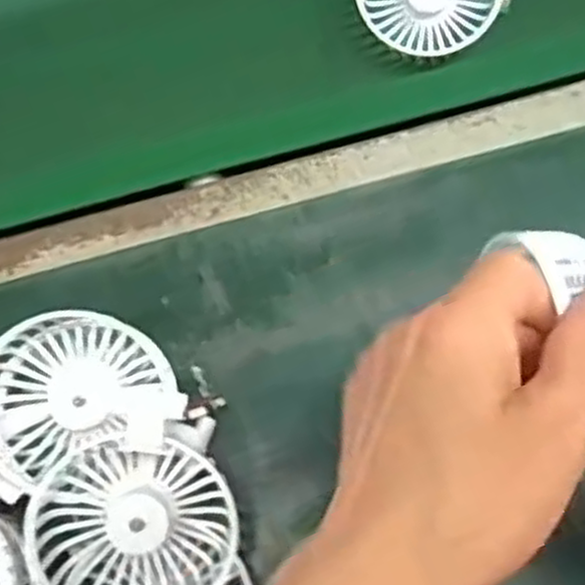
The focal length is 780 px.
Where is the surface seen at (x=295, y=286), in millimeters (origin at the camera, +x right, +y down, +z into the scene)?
(2, -3, 446)

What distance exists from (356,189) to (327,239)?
1.44 inches

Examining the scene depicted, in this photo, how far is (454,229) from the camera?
1.478 feet

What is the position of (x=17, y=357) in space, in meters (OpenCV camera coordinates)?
(-0.137, 0.032, 0.395)

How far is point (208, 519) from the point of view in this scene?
1.228 ft

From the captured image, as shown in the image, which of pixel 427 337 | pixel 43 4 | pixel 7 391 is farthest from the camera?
pixel 43 4

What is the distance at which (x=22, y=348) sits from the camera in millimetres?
393

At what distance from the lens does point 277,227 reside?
454mm

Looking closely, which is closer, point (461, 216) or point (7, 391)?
point (7, 391)

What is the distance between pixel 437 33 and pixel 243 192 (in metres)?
0.161

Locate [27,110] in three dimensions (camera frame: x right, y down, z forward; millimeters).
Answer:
(-190, -131, 571)

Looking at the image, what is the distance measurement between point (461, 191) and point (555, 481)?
0.268 meters

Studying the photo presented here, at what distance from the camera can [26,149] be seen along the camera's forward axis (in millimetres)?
574

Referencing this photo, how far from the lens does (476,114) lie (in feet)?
1.566

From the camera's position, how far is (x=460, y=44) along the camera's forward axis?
19.13 inches

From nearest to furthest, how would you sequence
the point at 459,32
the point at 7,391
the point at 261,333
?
the point at 7,391, the point at 261,333, the point at 459,32

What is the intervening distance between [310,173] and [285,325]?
0.097 meters

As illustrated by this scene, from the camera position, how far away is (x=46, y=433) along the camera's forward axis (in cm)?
39.8

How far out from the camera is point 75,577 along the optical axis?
14.58 inches

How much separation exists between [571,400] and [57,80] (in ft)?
1.542

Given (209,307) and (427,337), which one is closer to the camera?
(427,337)

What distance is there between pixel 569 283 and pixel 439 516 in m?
0.100

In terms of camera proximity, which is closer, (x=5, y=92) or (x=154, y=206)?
(x=154, y=206)
